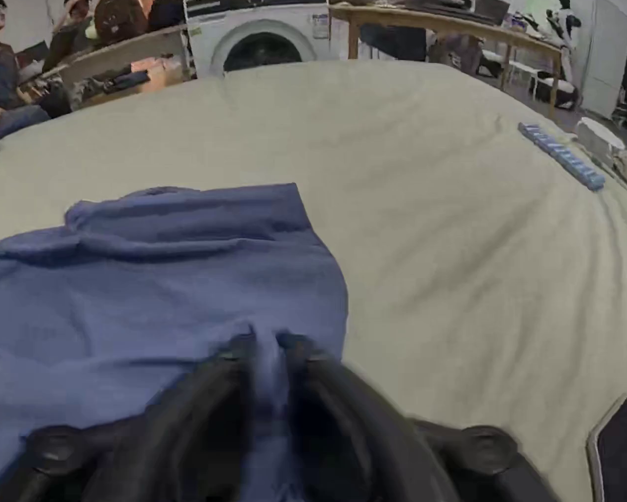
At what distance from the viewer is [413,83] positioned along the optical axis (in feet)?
1.792

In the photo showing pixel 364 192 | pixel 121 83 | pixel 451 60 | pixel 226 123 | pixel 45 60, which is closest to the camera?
pixel 364 192

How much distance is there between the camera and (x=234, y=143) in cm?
34.5

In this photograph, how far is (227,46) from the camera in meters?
0.897

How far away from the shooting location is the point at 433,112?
42.5 cm

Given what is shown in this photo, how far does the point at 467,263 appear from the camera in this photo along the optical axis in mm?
211

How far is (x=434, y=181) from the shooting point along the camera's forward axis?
0.285 meters

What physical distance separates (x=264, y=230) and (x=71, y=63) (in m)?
1.421

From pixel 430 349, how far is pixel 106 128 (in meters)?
0.656

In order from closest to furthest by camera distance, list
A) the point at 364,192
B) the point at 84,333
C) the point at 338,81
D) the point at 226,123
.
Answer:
the point at 84,333 < the point at 364,192 < the point at 226,123 < the point at 338,81

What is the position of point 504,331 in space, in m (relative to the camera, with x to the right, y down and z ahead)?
(0.139, 0.061, 0.171)

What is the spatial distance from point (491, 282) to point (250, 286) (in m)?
0.185

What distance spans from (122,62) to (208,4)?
53.4 cm

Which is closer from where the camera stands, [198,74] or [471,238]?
[471,238]

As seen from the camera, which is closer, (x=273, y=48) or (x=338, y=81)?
(x=338, y=81)

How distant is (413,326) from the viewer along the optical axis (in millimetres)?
178

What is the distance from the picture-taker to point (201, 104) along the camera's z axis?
47.5 cm

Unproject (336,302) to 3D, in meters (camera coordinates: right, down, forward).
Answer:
(0.015, 0.033, 0.178)

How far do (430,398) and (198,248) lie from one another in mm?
185

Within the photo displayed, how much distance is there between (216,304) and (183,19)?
4.461ft

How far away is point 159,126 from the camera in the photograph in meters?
0.409

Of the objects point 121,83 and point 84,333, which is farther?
point 121,83

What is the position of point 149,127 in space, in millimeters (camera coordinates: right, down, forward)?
(-290, -216, 408)
